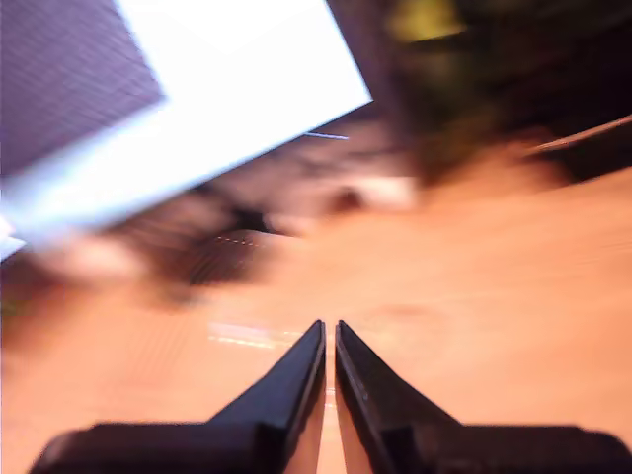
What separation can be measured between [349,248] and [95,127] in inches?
11.62

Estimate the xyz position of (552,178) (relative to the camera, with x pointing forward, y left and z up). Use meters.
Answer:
(0.395, -0.202, 0.052)

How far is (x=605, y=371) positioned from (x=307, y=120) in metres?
0.304

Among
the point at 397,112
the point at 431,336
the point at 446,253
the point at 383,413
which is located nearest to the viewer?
the point at 383,413

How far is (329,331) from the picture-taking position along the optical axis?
0.120 m

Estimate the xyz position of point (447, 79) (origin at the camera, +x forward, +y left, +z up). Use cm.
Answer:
(42.3, -11.8, 14.8)

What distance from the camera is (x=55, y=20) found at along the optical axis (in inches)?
16.48

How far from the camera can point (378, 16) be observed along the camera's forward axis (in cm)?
38.0

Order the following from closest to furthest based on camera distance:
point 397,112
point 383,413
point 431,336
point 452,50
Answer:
point 383,413 < point 431,336 < point 452,50 < point 397,112

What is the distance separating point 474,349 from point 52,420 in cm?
40.5

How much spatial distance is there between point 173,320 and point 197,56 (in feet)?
0.894

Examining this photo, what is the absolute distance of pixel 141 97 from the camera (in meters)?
0.443

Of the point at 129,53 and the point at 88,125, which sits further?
the point at 88,125

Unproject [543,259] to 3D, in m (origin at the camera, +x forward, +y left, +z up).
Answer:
(0.322, -0.158, -0.016)

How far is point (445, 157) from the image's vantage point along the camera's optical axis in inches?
18.92

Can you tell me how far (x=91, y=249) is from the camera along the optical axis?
0.764 meters

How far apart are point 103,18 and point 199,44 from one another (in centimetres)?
9.3

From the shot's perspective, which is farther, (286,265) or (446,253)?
(286,265)

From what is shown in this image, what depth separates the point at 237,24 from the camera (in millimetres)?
382

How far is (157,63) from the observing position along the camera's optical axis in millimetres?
418

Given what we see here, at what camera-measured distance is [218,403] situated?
35.2cm

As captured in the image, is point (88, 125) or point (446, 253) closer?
point (446, 253)

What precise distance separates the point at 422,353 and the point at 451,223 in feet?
0.488
